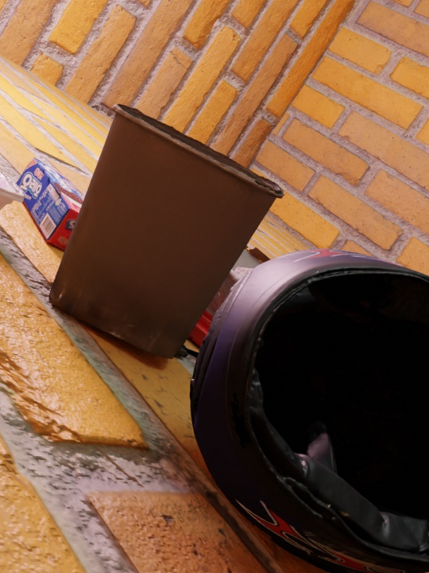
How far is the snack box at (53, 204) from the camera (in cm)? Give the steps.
Edges: (16, 180), (74, 225)
Actual span: about 10.3 cm
Span in pixels = sqrt((74 - 16)^2 + (225 - 180)^2) = 73 px
Focal length: about 730 px
Depth = focal length * actual span / span in pixels = 730 * 10.3 / 73 = 103.0 cm
